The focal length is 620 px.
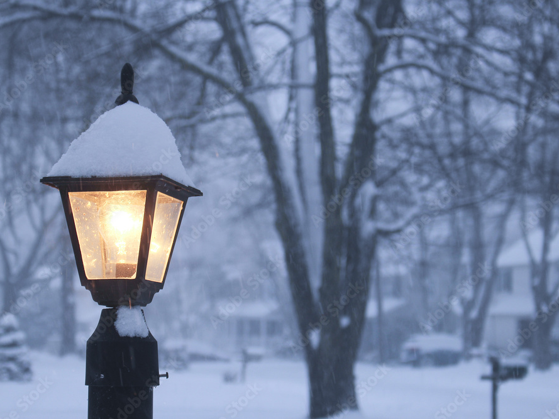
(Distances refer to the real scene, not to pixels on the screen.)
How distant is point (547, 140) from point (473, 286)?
46.5 ft

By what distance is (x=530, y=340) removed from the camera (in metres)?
36.2

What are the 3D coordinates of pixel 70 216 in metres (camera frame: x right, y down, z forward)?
(-1.00, 0.03, 2.95)

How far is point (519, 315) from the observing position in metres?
37.3

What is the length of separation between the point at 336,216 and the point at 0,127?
14.8 metres

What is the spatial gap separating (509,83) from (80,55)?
241 inches

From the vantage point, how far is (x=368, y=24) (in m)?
8.41

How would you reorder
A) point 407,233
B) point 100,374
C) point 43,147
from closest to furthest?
point 100,374, point 407,233, point 43,147

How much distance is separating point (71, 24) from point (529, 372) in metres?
20.5

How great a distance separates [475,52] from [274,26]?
340cm

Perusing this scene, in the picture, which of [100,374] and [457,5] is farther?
[457,5]

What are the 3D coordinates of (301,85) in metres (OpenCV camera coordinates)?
(0.31, -1.75, 8.74)

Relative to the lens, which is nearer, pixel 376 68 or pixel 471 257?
pixel 376 68

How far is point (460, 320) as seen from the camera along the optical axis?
5082 cm

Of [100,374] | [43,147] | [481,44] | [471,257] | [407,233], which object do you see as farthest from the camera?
[471,257]

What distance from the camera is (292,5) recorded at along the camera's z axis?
8978mm

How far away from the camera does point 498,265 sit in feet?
126

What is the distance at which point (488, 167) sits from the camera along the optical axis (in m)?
13.6

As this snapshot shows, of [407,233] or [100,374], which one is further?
[407,233]

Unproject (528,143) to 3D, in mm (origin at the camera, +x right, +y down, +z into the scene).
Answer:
(3447, -914, 8594)

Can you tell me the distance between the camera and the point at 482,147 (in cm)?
994

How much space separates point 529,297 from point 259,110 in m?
33.0

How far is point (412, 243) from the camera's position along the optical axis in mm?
10158
